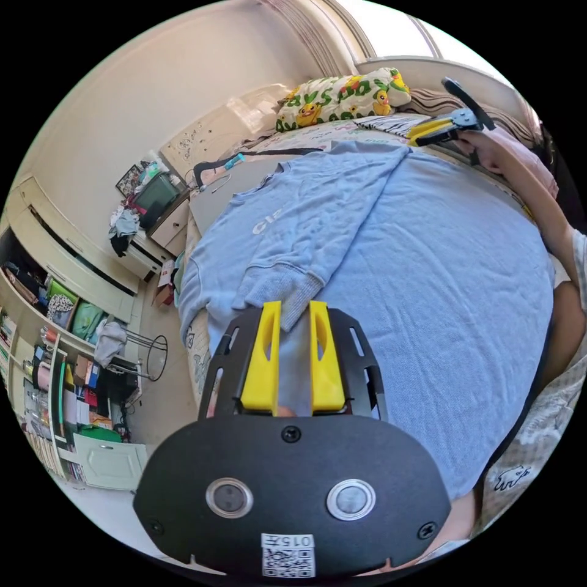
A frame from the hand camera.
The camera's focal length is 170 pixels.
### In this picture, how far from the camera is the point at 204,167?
about 108.5 cm

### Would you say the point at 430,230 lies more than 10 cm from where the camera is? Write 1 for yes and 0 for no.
1

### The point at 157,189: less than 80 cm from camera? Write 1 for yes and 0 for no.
0

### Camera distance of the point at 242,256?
about 30.5 cm

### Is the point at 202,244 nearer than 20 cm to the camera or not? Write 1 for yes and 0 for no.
0

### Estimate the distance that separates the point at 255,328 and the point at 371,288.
about 13.4 cm

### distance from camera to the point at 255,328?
about 9.7 cm

